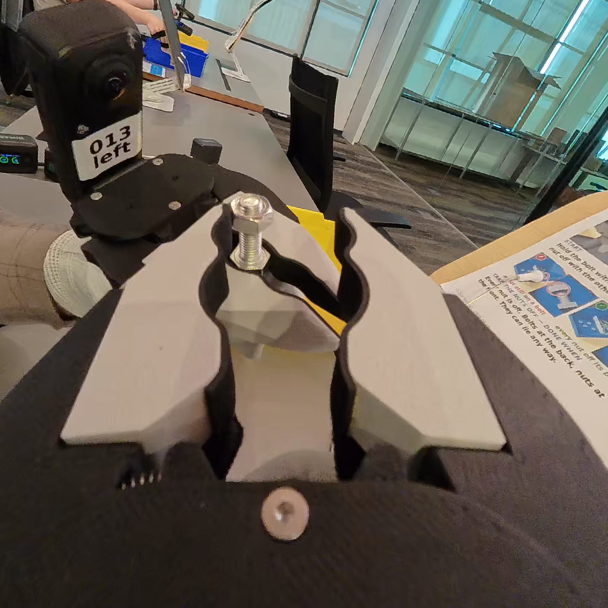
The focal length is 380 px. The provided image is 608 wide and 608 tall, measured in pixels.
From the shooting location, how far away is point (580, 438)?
0.07 meters

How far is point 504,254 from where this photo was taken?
1.201ft

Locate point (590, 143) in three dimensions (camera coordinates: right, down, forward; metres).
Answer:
(1.084, -0.624, 1.456)

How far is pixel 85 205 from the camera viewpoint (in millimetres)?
183

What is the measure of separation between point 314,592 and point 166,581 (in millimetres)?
17

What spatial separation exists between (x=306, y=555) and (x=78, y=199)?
211mm

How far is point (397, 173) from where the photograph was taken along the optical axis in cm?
460.7

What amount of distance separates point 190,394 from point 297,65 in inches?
60.18

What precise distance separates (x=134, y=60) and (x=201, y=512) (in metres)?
0.17

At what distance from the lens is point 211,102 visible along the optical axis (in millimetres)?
1574

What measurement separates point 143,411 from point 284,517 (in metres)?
0.03

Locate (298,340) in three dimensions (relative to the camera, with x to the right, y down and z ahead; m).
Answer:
(-0.003, 0.013, 0.159)

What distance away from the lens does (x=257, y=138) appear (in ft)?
4.57

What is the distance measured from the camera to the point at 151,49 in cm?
165.7

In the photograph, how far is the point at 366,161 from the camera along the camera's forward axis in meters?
4.55

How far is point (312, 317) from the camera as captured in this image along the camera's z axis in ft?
0.52

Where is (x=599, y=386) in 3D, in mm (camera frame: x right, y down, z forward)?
(192, 51, 274)
